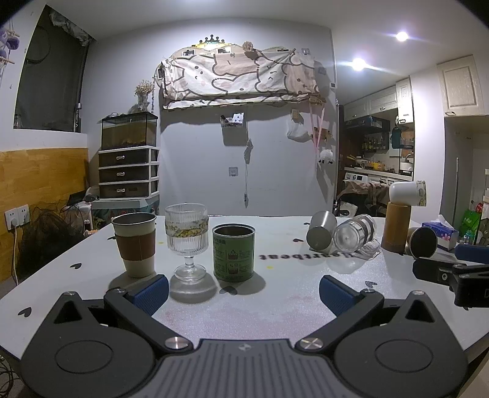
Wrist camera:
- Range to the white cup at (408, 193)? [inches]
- Its depth is about 16.9 inches.
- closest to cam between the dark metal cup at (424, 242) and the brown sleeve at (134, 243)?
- Closer: the brown sleeve
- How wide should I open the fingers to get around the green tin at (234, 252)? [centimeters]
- I'd estimate 6.7 centimeters.
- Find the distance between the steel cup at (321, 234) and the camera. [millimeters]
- That's 482 millimeters.
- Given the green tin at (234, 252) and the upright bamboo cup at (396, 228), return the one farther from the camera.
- The upright bamboo cup is further.
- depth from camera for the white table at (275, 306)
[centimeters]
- That's 30.3 centimeters.
